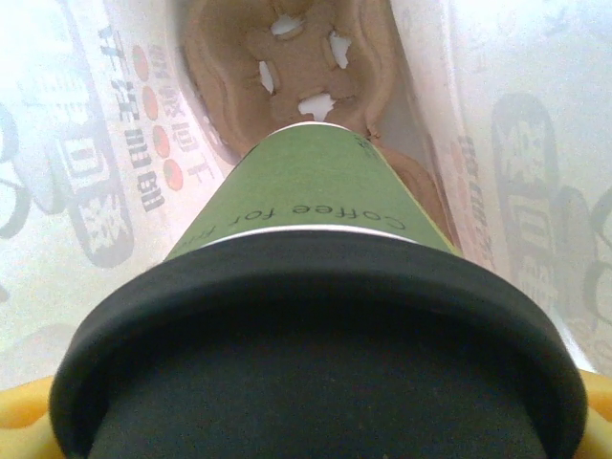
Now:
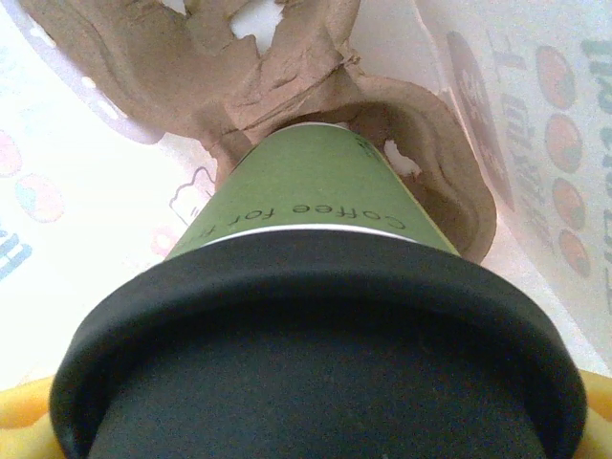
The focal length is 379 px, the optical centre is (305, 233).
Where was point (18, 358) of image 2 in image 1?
hidden
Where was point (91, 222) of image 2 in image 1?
hidden
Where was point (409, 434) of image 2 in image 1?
on the gripper
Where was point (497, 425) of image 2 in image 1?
on the gripper
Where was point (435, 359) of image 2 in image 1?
on the gripper
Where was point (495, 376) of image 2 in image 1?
on the gripper
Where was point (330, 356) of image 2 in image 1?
on the gripper
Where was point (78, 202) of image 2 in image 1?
hidden
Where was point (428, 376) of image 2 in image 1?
on the gripper
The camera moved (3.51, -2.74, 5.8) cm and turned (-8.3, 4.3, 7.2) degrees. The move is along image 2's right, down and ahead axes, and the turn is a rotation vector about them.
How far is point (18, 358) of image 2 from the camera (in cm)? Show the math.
Same point in image 1: hidden, so can't triangulate
Depth by eye ≈ 27.1 cm
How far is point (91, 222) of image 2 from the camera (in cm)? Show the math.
Same point in image 1: hidden, so can't triangulate
Depth by eye ≈ 21.8 cm
